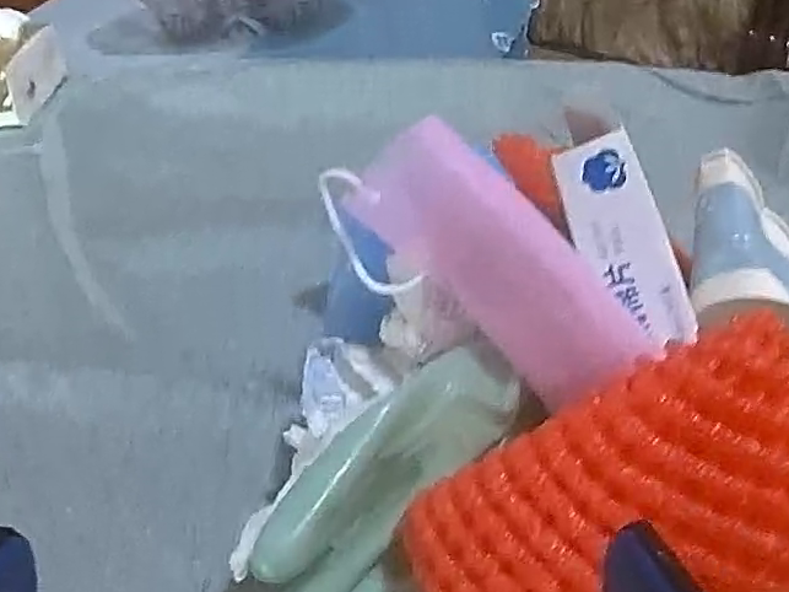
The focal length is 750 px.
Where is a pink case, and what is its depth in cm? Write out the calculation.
Pixel: (431, 195)
Opposite edges: (464, 309), (548, 222)
Span in pixels = sqrt((548 - 464)**2 + (309 - 222)**2) = 121 px
True span ~ 3.5 cm
Depth = focal length * true span / span in pixels = 750 * 3.5 / 121 = 21.7 cm
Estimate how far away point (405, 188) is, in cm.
21.7
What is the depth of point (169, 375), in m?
0.296
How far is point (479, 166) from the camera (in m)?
0.212
